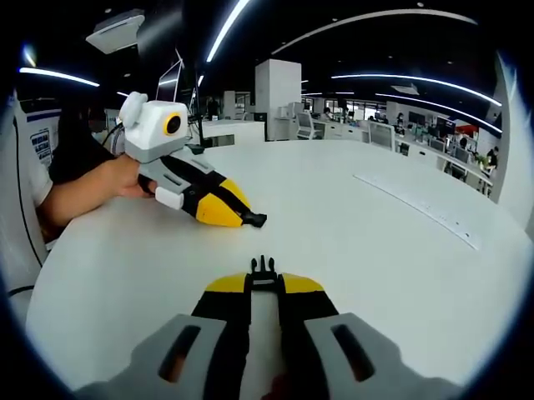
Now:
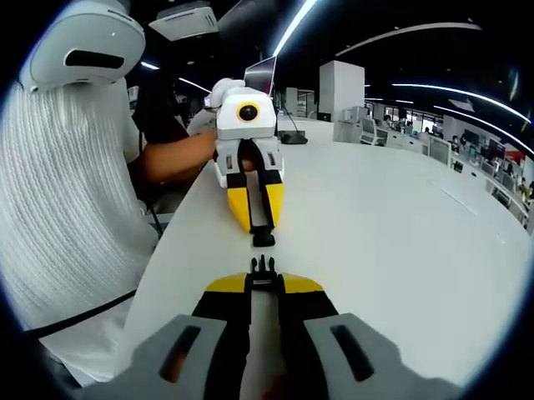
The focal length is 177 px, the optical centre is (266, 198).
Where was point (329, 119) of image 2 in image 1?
[266, 118]
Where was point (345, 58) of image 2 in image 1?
[281, 56]
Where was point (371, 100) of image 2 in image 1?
[310, 95]
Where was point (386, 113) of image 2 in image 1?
[326, 106]
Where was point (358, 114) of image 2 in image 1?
[294, 110]
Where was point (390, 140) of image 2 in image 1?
[328, 131]
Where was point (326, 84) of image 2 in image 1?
[262, 84]
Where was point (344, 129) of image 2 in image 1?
[280, 126]
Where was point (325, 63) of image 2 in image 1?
[261, 63]
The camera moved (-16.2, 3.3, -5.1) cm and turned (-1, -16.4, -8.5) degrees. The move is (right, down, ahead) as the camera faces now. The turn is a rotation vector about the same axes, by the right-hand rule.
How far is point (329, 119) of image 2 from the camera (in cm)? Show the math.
Same point in image 1: (266, 118)
Lens distortion: too large to triangulate
Depth by eye ~ 431.4 cm
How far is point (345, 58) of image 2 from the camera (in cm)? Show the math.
Same point in image 1: (281, 56)
Lens distortion: too large to triangulate
Depth by eye ~ 335.7 cm
